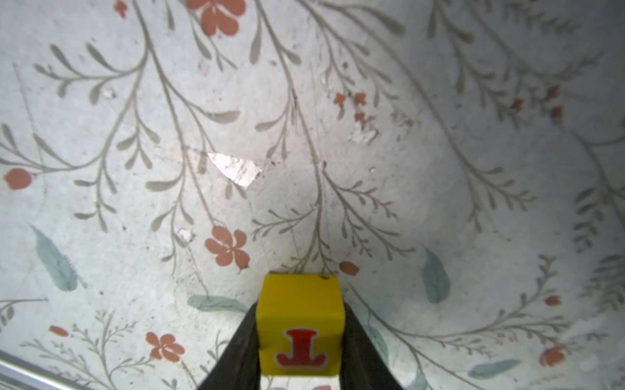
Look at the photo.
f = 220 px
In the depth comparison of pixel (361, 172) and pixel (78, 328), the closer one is pixel (361, 172).
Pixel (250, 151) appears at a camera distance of 7 cm.
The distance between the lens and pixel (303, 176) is 8 cm.
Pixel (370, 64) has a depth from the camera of 7 cm.
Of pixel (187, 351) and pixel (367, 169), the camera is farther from pixel (187, 351).
